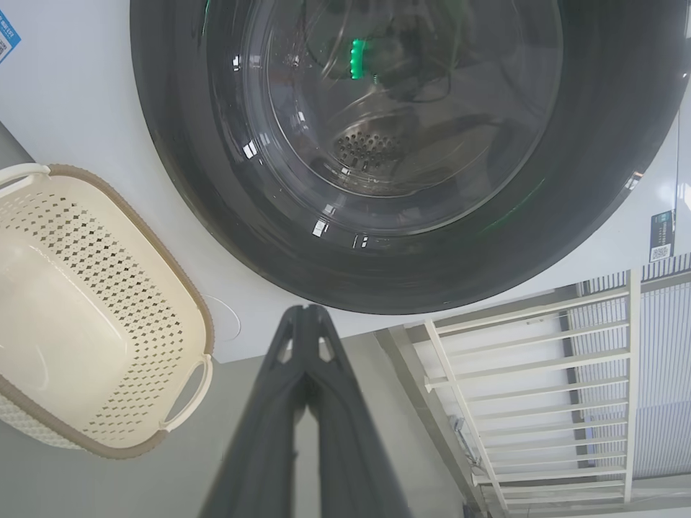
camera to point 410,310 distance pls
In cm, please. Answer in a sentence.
In this image, the depth of point 410,310 is roughly 44.1 centimetres.
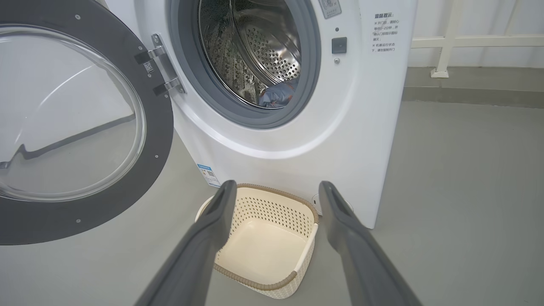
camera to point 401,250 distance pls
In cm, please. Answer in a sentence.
In this image, the depth of point 401,250 is roughly 51.8 centimetres.
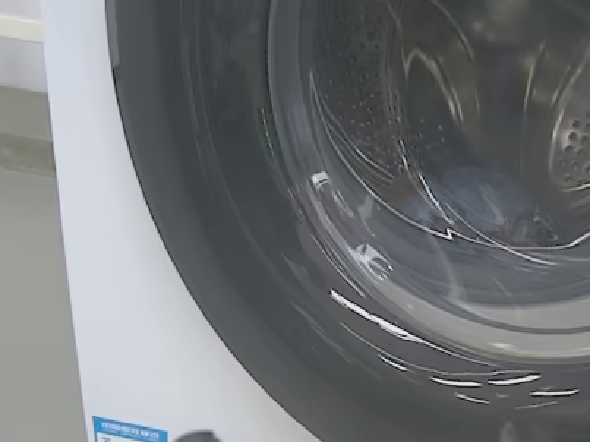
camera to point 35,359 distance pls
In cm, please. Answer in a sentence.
In this image, the depth of point 35,359 is roughly 92.1 centimetres.
